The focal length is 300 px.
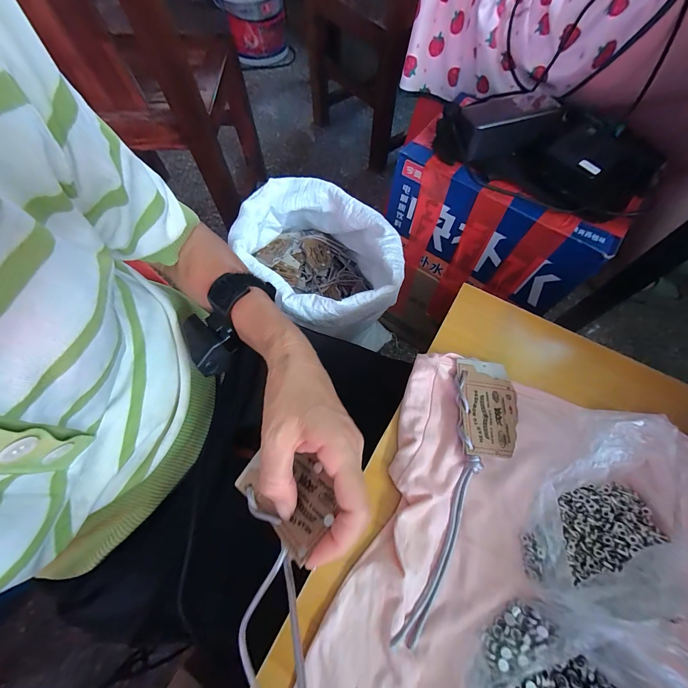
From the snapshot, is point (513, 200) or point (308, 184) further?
point (308, 184)

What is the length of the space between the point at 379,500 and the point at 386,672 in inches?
4.13

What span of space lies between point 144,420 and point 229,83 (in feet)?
3.197

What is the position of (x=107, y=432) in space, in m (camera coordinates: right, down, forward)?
(-0.195, 0.073, 0.247)

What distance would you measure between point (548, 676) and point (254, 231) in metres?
0.617

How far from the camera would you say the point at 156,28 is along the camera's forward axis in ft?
1.560

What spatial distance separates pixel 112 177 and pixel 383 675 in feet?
1.240

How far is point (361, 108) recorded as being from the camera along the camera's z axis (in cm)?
120.4

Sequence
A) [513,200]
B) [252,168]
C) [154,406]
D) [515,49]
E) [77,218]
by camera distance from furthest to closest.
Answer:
1. [252,168]
2. [515,49]
3. [513,200]
4. [154,406]
5. [77,218]

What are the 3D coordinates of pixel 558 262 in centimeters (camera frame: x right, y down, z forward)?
(30.5, -11.5, 42.7)

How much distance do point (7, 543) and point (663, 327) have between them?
54.40 inches

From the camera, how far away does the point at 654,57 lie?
442 millimetres

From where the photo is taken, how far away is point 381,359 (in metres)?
0.442

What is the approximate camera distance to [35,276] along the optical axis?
160mm

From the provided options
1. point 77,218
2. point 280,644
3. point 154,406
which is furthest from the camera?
point 154,406

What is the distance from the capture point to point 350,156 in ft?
4.064

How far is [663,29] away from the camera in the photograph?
420 mm

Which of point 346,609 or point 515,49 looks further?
point 515,49

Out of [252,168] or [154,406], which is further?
[252,168]

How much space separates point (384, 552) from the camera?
0.754 ft

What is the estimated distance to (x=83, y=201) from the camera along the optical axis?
0.189m

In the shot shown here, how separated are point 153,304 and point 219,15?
2.115 m

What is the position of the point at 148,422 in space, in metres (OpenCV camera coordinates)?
(-0.178, 0.072, 0.274)
